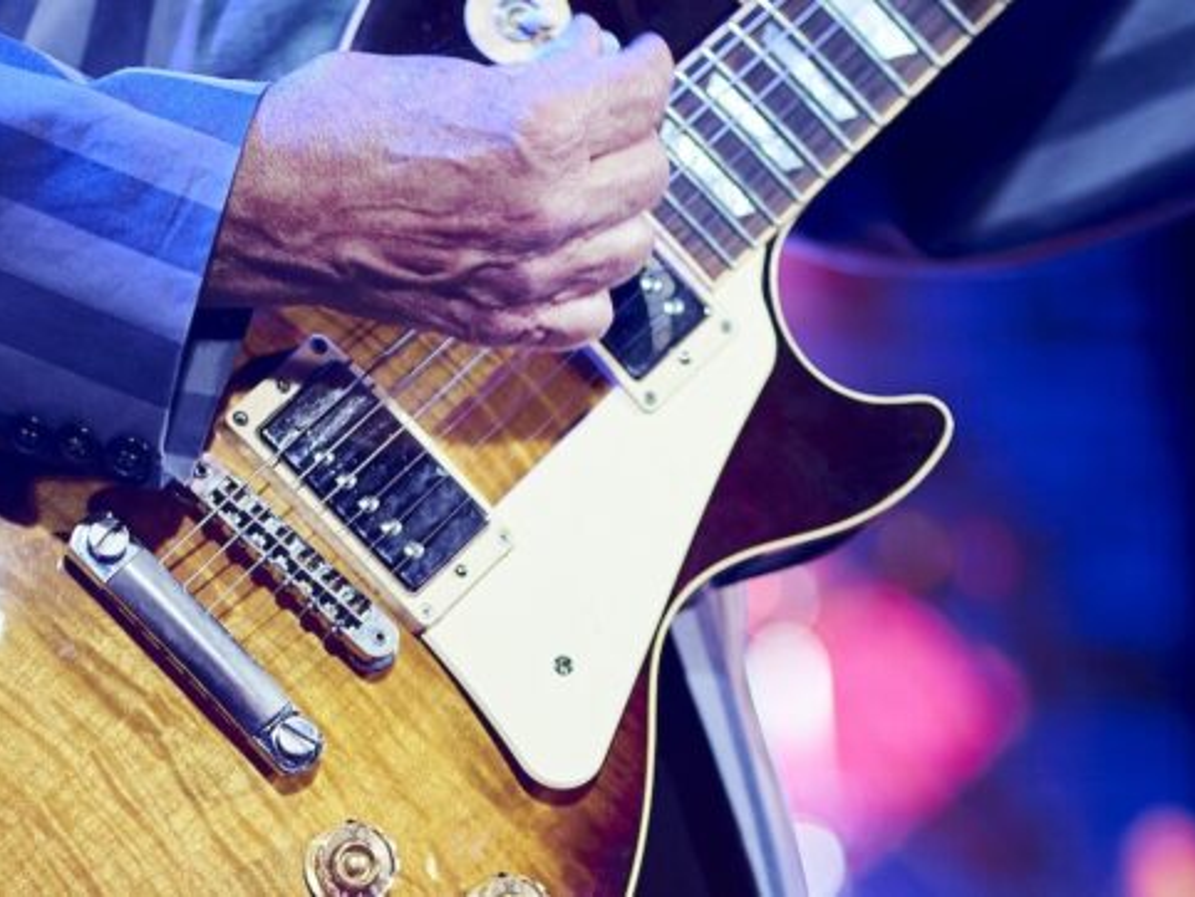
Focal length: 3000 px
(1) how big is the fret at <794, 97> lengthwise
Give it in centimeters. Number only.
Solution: 5.3
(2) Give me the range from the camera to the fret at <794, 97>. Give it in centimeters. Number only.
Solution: 89.4
